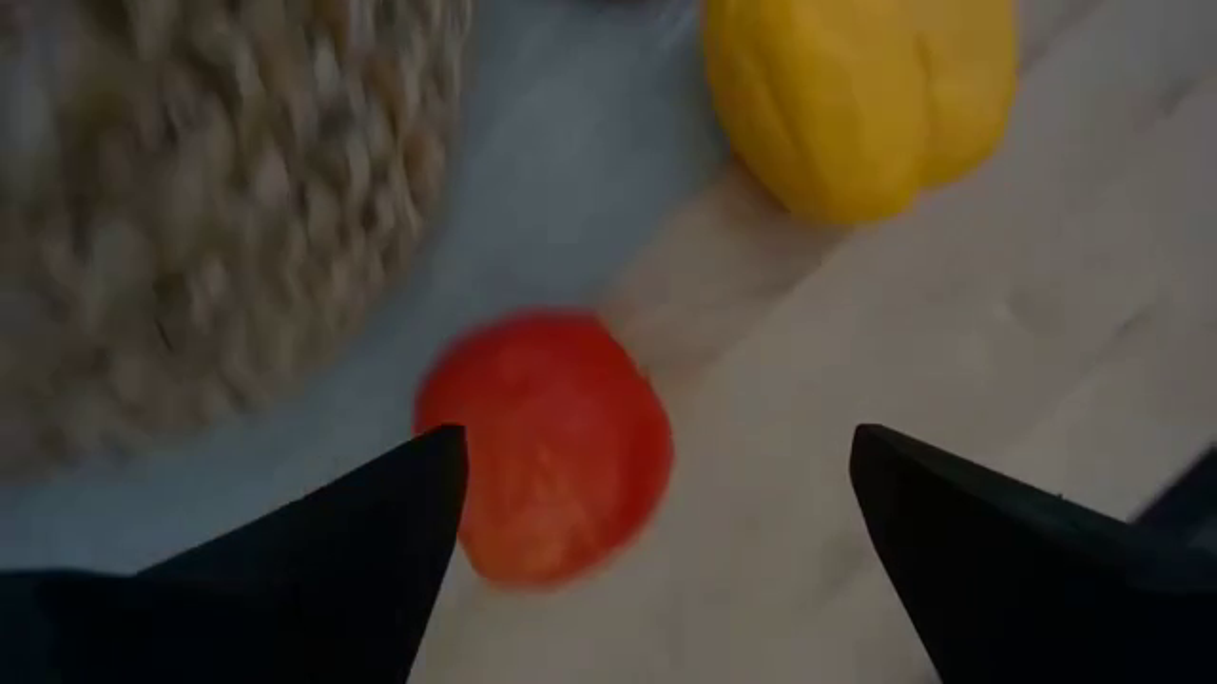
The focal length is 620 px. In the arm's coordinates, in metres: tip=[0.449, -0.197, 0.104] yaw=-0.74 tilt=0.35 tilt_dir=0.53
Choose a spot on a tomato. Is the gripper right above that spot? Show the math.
Tomato: at (546, 447)
Spot straight below the gripper: (633, 420)
Gap right in the image ≈ -0.022 m
Gap up in the image ≈ -0.005 m
Image right, in the arm's axes = (cos(yaw), sin(yaw)) = (cos(-0.74), sin(-0.74)) = (0.738, -0.674)
Image up, in the arm's axes = (-sin(yaw), cos(yaw)) = (0.674, 0.738)
Move = gap right × image right + gap up × image up = -0.022 × (0.738, -0.674) + (-0.005) × (0.674, 0.738) = (-0.020, 0.011) m
Target = tip + move = (0.449, -0.197) + (-0.020, 0.011) = (0.429, -0.186) m
Distance to move = √((-0.020)² + 0.011²) = 0.023 m
Lined up (within 0.02 m)? 0.023 ≥ 0.02, so no
